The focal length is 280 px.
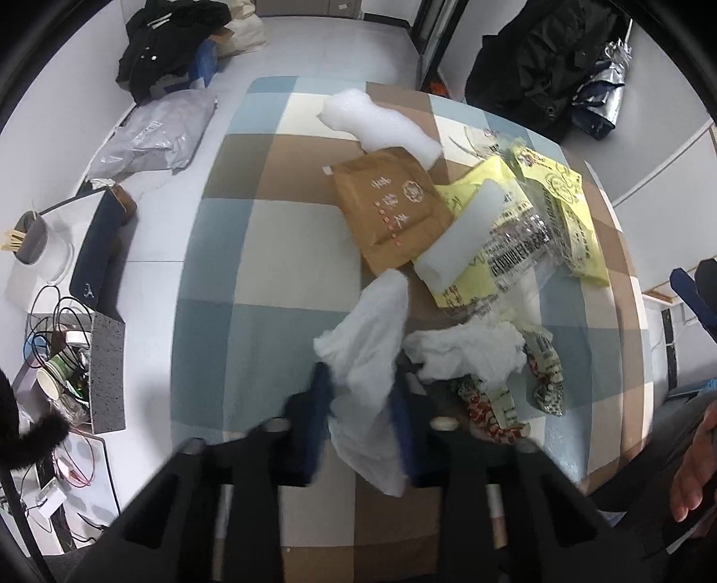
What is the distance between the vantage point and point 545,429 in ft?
0.450

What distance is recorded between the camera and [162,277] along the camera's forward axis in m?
0.522

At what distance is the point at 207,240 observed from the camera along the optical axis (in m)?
0.132

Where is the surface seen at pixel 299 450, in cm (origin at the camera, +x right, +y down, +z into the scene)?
(-1.6, 4.1, 6.9)

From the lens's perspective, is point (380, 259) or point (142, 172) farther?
point (142, 172)

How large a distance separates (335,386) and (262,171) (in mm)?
133

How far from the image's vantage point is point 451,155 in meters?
0.184

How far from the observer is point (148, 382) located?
0.456m

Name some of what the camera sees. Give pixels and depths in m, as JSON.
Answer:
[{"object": "brown paper packet", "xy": [390, 211], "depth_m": 0.134}, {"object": "white foam block", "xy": [457, 242], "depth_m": 0.134}, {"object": "soft white tissue", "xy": [372, 341], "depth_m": 0.104}]

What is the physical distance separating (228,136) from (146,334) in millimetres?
534

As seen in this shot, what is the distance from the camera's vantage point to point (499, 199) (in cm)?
15.9

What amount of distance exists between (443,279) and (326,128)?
0.452ft

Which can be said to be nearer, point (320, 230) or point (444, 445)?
point (444, 445)

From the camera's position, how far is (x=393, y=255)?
134 millimetres

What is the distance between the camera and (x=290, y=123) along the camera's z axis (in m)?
0.166

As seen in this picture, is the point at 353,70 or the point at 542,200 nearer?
the point at 542,200

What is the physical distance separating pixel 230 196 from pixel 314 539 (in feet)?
0.633

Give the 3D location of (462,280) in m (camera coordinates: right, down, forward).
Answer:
(0.058, -0.014, 0.145)
